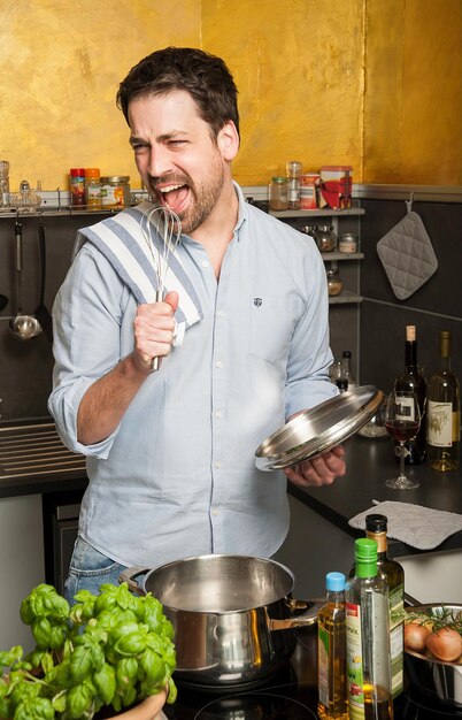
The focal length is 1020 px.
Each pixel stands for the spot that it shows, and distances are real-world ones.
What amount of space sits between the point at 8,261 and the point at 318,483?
5.17 feet

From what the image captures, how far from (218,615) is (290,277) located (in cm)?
86

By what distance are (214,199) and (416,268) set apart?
140 cm

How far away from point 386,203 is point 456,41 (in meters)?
0.54

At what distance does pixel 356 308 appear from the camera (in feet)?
11.2

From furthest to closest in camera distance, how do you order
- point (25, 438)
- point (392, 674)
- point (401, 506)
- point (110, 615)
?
1. point (25, 438)
2. point (401, 506)
3. point (392, 674)
4. point (110, 615)

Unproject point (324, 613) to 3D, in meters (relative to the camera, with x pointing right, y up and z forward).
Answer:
(0.11, -0.29, 1.18)

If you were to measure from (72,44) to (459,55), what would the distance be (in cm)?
112

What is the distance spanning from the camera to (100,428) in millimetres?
1629

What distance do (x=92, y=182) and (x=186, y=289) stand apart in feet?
4.22

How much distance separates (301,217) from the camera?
10.8 feet

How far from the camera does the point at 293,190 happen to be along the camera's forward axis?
3.22m

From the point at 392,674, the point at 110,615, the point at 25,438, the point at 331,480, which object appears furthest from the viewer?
the point at 25,438

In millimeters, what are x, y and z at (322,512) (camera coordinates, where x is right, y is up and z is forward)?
(210, -350, 2336)

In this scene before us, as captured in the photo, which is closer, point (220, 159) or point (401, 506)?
point (220, 159)

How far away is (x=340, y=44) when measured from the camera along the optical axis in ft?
10.8

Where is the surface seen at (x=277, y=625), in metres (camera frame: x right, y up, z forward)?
(0.06, -0.32, 1.25)

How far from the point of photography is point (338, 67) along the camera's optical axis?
10.9ft

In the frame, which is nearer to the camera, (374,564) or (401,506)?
(374,564)

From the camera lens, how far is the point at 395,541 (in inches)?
82.2

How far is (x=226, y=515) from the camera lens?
184 cm

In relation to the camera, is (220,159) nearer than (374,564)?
No

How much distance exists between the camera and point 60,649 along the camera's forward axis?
1.06 metres
